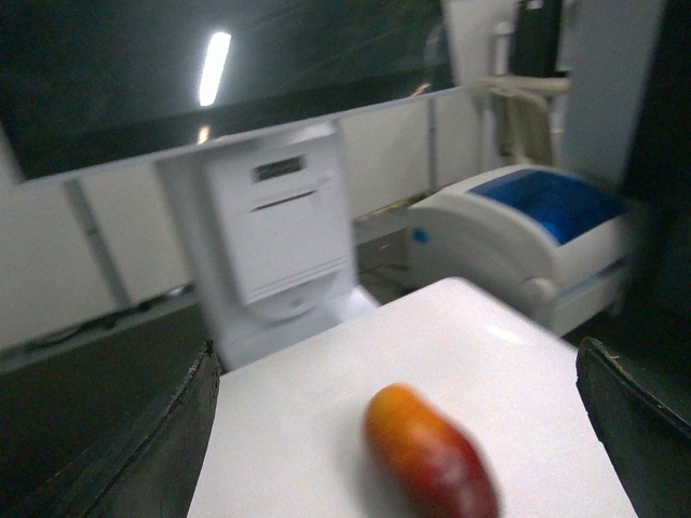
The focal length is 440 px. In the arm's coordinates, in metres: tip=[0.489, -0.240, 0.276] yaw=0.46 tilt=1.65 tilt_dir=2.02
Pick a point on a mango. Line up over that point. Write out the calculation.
Mango: at (432, 453)
Where the gripper would land: below the picture
Error right in the picture ≈ 0.024 m
Error up in the picture ≈ 0.101 m
Picture right, in the arm's axes = (cos(yaw), sin(yaw)) = (cos(0.46), sin(0.46)) = (0.896, 0.444)
Picture up, in the arm's axes = (-sin(yaw), cos(yaw)) = (-0.444, 0.896)
Move = error right · picture right + error up · picture up = 0.024 · (0.896, 0.444) + 0.101 · (-0.444, 0.896) = (-0.023, 0.101) m
Target = tip + move = (0.489, -0.240) + (-0.023, 0.101) = (0.466, -0.139) m
Length of the move = √((-0.023)² + 0.101²) = 0.104 m
Lined up already (within 0.02 m)? 0.104 ≥ 0.02, so no
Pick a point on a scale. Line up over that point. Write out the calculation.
Scale: at (302, 432)
Where the gripper would land: below the picture
Error right in the picture ≈ -0.066 m
Error up in the picture ≈ 0.168 m
Picture right, in the arm's axes = (cos(yaw), sin(yaw)) = (cos(0.46), sin(0.46)) = (0.896, 0.444)
Picture up, in the arm's axes = (-sin(yaw), cos(yaw)) = (-0.444, 0.896)
Move = error right · picture right + error up · picture up = -0.066 · (0.896, 0.444) + 0.168 · (-0.444, 0.896) = (-0.134, 0.121) m
Target = tip + move = (0.489, -0.240) + (-0.134, 0.121) = (0.355, -0.119) m
Length of the move = √((-0.134)² + 0.121²) = 0.181 m
Lined up already (within 0.02 m)? 0.181 ≥ 0.02, so no
